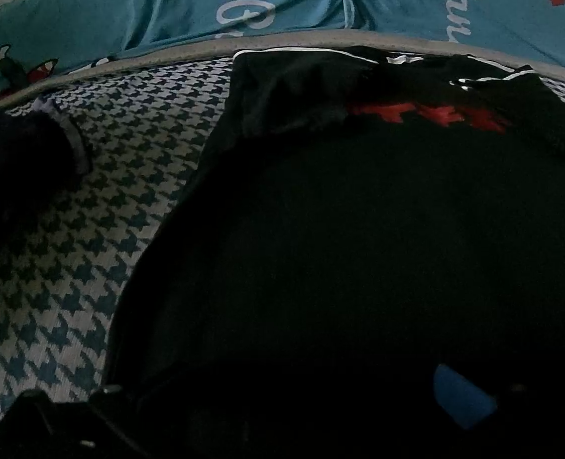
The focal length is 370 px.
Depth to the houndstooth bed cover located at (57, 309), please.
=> Roughly 6.9in.
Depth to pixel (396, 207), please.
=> Roughly 8.2in.
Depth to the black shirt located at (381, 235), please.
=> Roughly 7.7in.
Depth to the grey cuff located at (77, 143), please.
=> Roughly 10.0in.
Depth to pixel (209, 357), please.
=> Roughly 5.8in.
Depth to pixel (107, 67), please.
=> Roughly 16.2in.
